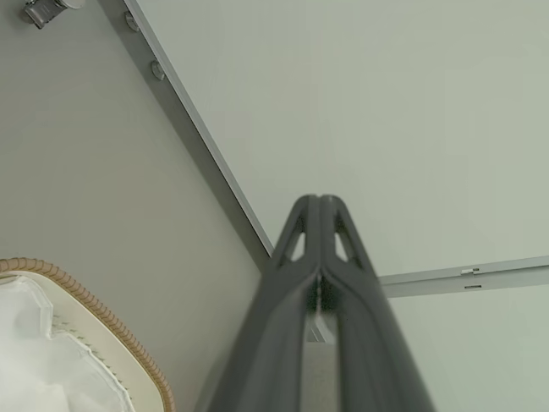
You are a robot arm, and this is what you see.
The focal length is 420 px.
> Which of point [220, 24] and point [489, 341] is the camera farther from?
That's point [489, 341].
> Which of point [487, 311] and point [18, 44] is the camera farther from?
That's point [487, 311].
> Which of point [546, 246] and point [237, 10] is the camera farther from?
That's point [546, 246].
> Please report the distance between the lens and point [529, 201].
Roughly 27.6 in.
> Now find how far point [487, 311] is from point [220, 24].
Roughly 31.8 in in a straight line.
